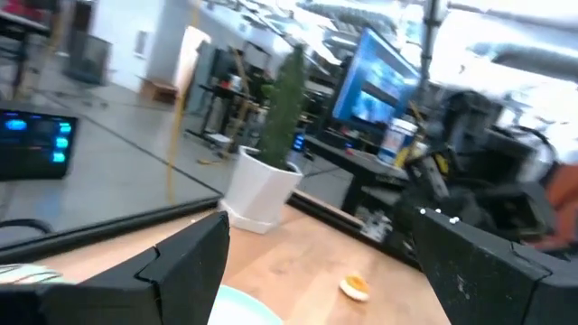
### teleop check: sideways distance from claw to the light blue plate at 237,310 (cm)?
7.5 cm left.

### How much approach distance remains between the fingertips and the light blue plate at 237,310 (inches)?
6.7 in.

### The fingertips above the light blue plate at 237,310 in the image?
Yes.

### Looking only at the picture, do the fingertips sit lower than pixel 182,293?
No.

